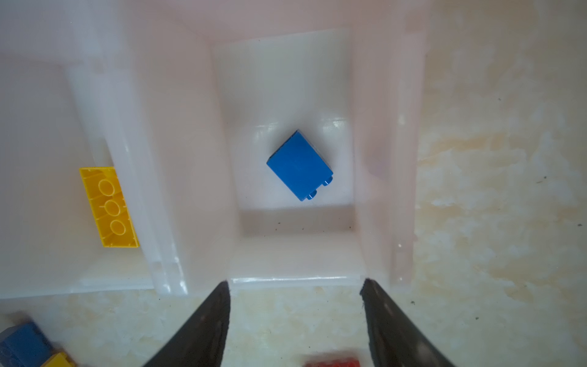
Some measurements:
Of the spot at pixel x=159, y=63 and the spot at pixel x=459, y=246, the spot at pixel x=459, y=246 is lower.
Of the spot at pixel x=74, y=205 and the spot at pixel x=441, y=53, the spot at pixel x=74, y=205 is higher.
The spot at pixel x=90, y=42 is 8 cm above the work surface.
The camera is 16 cm above the work surface.
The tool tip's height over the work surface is 9 cm.
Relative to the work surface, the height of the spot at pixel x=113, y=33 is 8 cm.
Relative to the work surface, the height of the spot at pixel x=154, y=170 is 8 cm.
